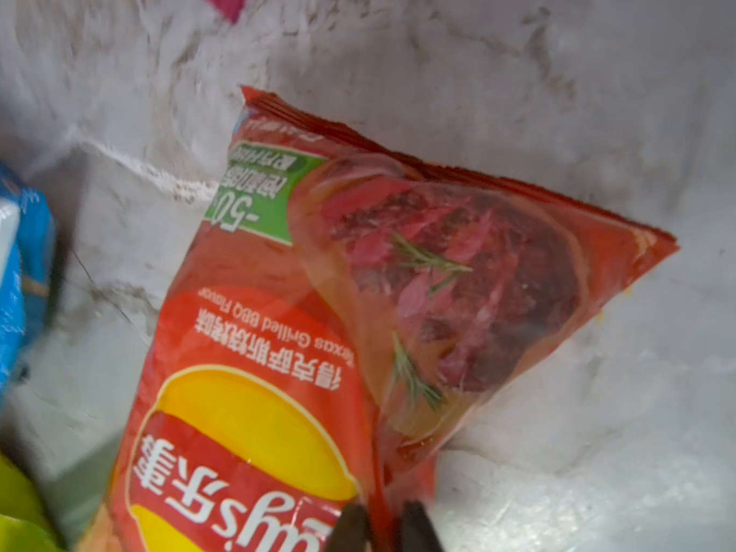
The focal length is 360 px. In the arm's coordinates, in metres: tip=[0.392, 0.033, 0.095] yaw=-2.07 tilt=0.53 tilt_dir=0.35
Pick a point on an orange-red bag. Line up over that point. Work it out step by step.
Orange-red bag: at (267, 378)
Spot straight below the gripper: (386, 520)
Gap right in the picture ≈ -0.029 m
Gap up in the picture ≈ 0.034 m
Picture right, in the arm's axes = (cos(yaw), sin(yaw)) = (cos(-2.07), sin(-2.07)) = (-0.479, -0.878)
Picture up, in the arm's axes = (-sin(yaw), cos(yaw)) = (0.878, -0.479)
Move = gap right × picture right + gap up × picture up = -0.029 × (-0.479, -0.878) + 0.034 × (0.878, -0.479) = (0.044, 0.009) m
Target = tip + move = (0.392, 0.033) + (0.044, 0.009) = (0.436, 0.042) m
Length of the move = √(0.044² + 0.009²) = 0.045 m
Already lined up (within 0.02 m)? 0.045 ≥ 0.02, so no
